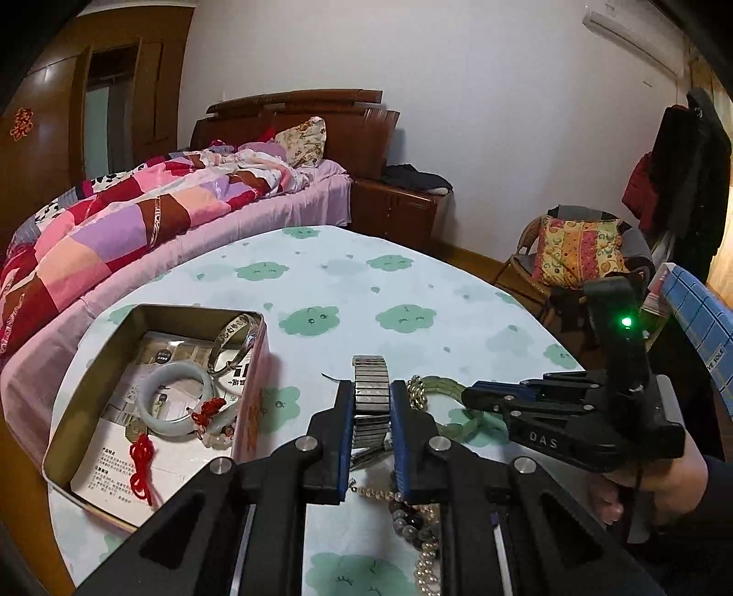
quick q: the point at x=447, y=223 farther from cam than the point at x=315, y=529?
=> Yes.
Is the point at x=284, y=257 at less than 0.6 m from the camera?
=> Yes.
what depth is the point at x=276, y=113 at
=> 1.653 m.
